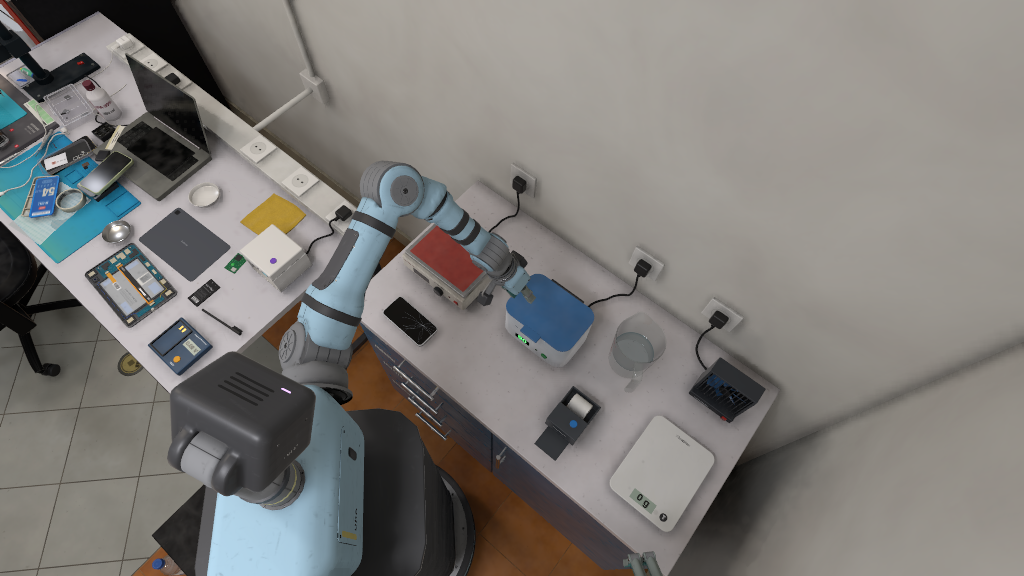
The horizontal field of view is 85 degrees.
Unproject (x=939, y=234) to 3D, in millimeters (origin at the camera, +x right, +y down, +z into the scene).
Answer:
(654, -82, 857)

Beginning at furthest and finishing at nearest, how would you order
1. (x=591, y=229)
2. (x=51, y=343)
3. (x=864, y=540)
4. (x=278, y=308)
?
(x=51, y=343), (x=278, y=308), (x=591, y=229), (x=864, y=540)

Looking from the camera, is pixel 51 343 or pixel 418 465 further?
pixel 51 343

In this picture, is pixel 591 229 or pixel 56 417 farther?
pixel 56 417

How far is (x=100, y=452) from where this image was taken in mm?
2123

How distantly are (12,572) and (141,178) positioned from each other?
1.451 meters

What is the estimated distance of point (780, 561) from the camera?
1.144m

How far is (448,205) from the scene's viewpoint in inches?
38.07

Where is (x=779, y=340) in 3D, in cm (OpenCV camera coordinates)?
(61.8, 12.1, 129.4)

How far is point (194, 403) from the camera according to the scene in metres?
0.556

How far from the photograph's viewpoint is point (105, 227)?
1.677m

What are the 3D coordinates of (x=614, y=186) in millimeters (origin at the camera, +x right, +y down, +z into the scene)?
(236, -234, 1292)

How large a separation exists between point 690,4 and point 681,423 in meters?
0.939

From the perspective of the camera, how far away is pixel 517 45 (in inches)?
46.17

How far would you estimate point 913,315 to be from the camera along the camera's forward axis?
3.268 feet

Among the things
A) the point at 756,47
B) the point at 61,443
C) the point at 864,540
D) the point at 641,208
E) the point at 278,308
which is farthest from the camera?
the point at 61,443

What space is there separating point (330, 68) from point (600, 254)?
1077mm

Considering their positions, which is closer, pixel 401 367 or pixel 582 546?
pixel 401 367

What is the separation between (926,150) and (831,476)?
731mm

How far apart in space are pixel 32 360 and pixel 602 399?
7.286ft

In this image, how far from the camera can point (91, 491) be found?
6.759 feet

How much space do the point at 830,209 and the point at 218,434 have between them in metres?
0.965

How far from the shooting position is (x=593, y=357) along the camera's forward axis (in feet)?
4.757
